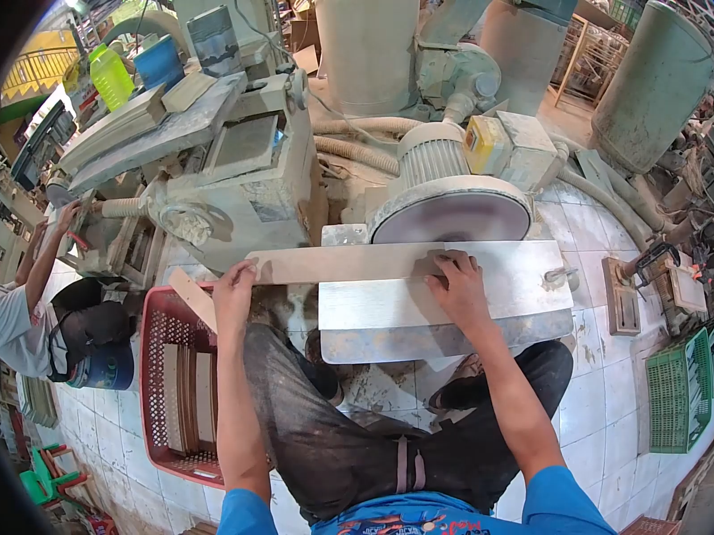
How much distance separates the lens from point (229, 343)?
361mm

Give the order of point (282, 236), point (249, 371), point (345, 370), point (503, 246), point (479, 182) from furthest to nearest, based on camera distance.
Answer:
point (345, 370), point (282, 236), point (503, 246), point (249, 371), point (479, 182)

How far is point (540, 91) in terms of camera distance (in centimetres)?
107.9

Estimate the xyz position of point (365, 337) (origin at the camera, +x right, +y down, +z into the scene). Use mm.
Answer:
(13, 115, 445)

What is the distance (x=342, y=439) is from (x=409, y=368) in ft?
1.727

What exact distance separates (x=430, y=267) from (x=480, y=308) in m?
0.119

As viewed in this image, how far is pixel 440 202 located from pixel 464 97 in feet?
3.317

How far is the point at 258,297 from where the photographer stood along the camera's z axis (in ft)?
3.432

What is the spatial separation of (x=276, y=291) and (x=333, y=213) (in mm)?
402

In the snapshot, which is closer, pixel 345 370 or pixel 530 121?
pixel 530 121

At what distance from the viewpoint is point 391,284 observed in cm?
46.7

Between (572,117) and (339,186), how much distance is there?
6.791ft

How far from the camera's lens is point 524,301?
1.430 feet

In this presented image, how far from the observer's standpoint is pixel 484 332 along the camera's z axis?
37.1 cm

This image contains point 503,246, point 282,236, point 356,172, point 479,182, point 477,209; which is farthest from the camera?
point 356,172

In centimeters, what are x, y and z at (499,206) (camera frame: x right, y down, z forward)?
(22.0, -9.6, 37.9)

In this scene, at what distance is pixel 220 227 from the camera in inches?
26.29

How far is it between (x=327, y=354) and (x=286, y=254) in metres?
0.192

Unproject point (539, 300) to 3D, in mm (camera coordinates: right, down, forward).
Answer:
(343, 64, 434)

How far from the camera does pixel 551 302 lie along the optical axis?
431 millimetres

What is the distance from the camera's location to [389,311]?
1.489ft

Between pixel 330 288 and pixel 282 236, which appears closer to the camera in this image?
pixel 330 288

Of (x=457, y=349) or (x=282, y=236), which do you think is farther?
(x=282, y=236)
